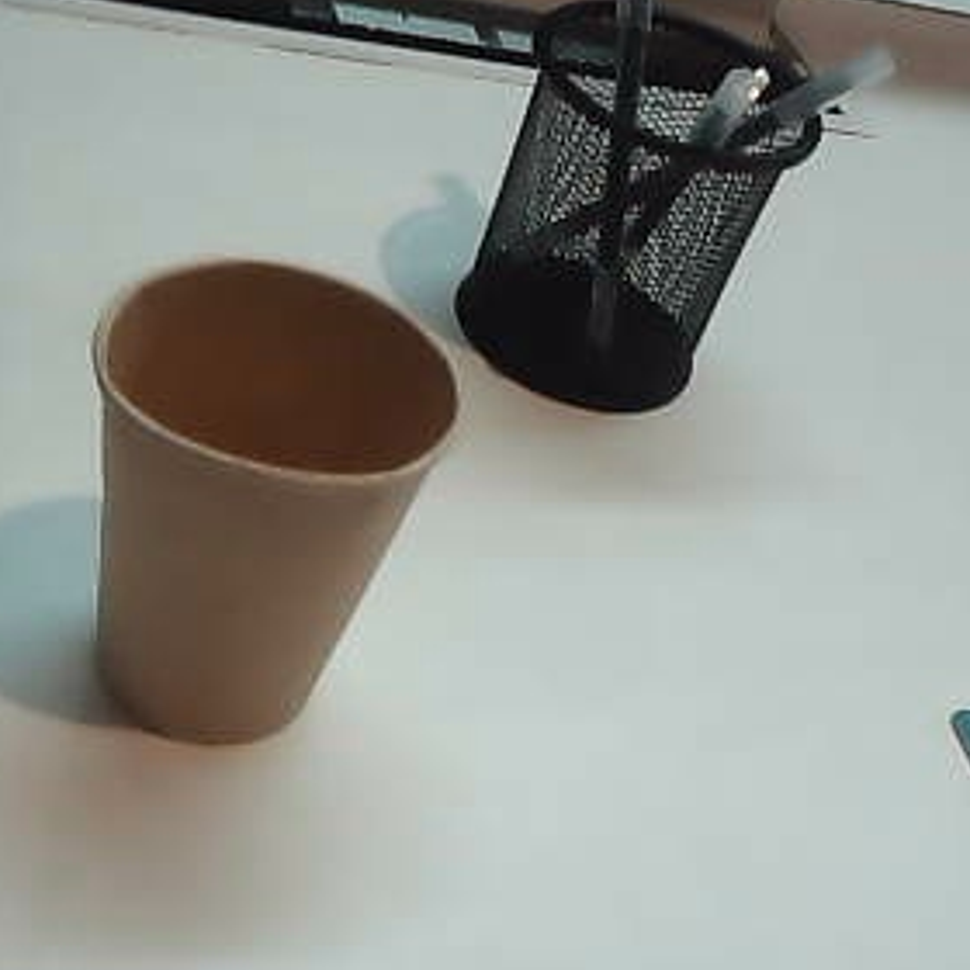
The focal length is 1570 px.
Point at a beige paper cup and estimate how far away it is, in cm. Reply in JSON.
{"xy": [275, 407], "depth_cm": 36.7}
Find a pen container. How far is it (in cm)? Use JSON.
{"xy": [663, 240], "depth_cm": 46.5}
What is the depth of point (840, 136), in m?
0.708
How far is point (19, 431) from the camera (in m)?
0.422
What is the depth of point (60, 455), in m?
0.419
